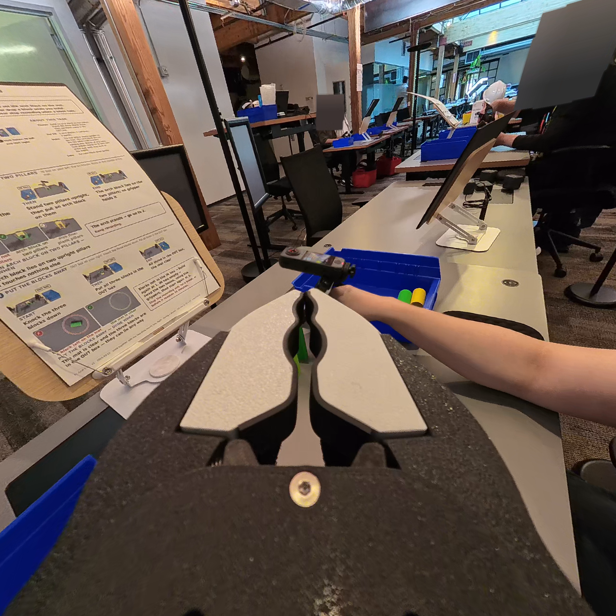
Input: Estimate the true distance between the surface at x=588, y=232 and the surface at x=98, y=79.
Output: 5.36 m
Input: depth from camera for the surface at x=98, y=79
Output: 3.08 m
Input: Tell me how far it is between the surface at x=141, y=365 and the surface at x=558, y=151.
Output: 2.22 m
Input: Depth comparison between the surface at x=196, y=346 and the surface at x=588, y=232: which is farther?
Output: The surface at x=588, y=232
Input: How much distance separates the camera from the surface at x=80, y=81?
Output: 2.98 m
